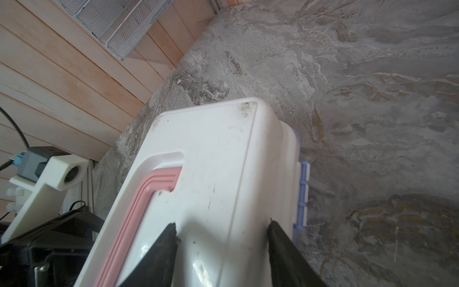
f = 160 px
Is the pink handle leftward or rightward of the gripper? -> Left
The pink handle — how far ahead of the fingertips along the approach axis (inches)? -> Around 1.7 in
